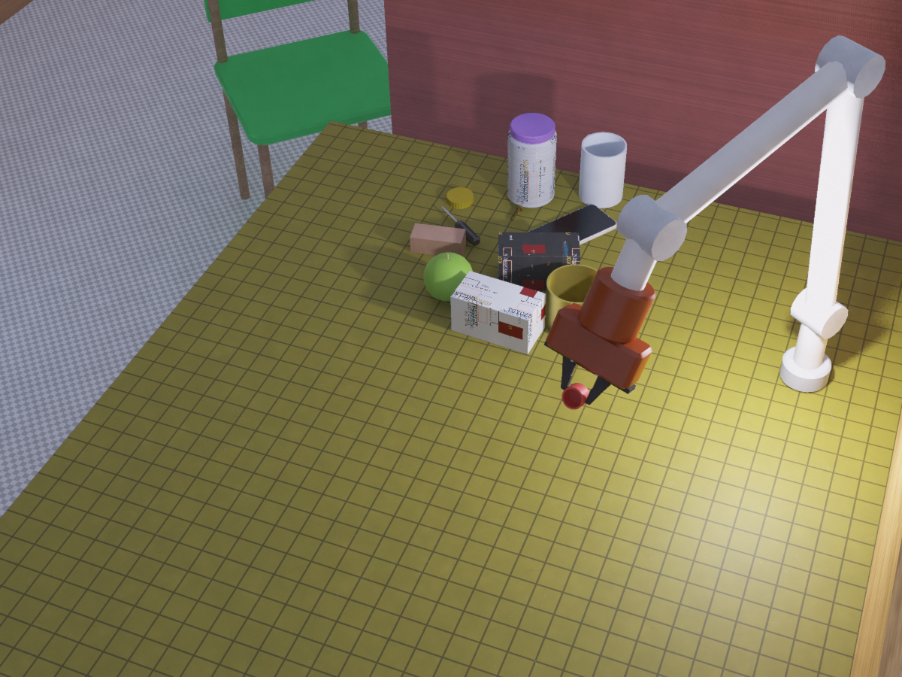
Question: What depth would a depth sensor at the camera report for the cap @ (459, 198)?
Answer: 2.2 m.

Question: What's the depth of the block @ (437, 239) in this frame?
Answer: 2.1 m.

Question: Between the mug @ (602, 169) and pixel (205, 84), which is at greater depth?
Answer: Pixel (205, 84).

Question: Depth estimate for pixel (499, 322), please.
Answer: 1.9 m.

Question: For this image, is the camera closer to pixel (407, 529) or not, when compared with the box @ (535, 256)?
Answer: Yes.

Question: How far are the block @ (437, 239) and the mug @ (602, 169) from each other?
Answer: 0.3 m.

